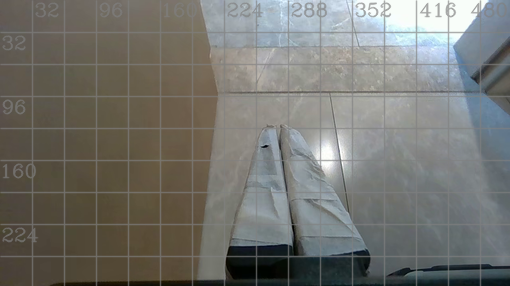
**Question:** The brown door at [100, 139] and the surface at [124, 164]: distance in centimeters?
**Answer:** 5.4cm

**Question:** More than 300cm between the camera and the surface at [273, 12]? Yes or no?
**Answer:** no

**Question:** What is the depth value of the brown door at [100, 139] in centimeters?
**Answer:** 27.1cm

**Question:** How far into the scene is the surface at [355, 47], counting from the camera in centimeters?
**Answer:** 106.1cm

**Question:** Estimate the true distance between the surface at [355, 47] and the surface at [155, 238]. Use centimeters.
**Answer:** 103.1cm

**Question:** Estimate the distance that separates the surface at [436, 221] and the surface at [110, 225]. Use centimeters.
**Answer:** 77.9cm

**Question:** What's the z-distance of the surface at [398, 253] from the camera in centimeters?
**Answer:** 66.0cm

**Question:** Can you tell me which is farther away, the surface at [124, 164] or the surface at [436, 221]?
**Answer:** the surface at [436, 221]

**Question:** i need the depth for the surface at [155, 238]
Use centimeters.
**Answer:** 40.7cm

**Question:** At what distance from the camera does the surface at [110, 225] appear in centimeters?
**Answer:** 28.6cm

